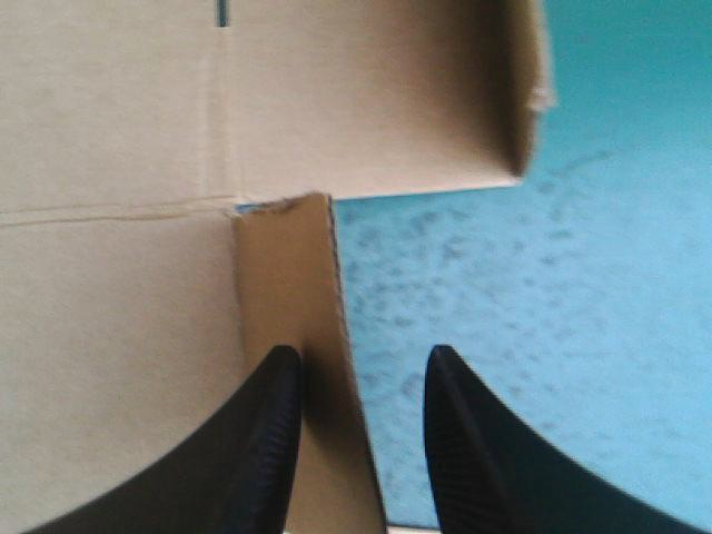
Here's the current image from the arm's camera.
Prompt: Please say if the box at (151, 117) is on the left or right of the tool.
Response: Left.

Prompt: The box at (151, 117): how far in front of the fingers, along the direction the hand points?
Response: 3.1 in.

